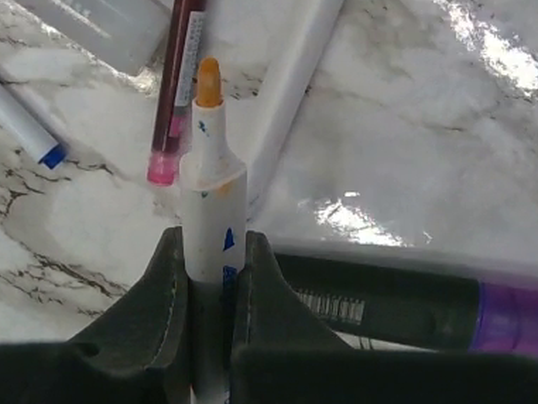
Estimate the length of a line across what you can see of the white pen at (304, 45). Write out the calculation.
Actual span ≈ 1.3 cm
Edges: (282, 36), (322, 53)
Span in pixels = √((322 − 282)² + (53 − 36)²) = 43 px
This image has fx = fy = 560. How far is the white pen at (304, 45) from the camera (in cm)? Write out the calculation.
Depth = focal length × actual span ÷ span in pixels = 560 × 1.3 ÷ 43 = 16.9 cm
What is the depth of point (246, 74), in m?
0.175
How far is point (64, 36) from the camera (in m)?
0.181
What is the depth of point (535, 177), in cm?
17.1
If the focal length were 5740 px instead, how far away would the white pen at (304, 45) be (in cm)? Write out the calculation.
Depth = focal length × actual span ÷ span in pixels = 5740 × 1.3 ÷ 43 = 173.5 cm
